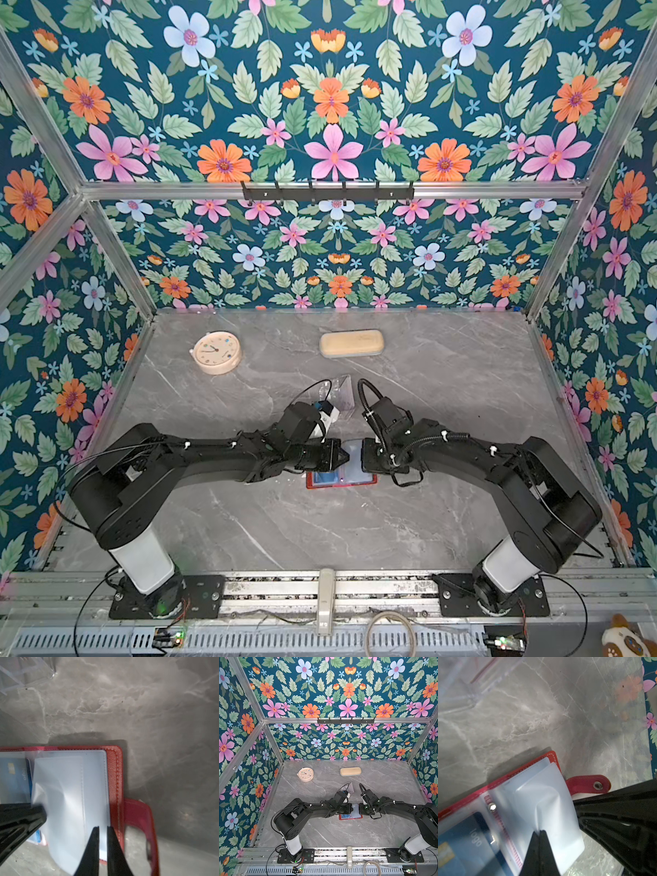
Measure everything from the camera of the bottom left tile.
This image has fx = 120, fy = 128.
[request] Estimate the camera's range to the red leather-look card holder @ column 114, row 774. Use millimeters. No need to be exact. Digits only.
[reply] 98
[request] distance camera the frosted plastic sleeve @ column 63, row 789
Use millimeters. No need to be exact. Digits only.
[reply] 110
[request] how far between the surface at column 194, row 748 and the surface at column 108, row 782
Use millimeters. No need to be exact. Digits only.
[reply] 62
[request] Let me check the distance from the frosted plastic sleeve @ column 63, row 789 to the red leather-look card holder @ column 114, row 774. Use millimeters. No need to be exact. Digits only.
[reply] 49
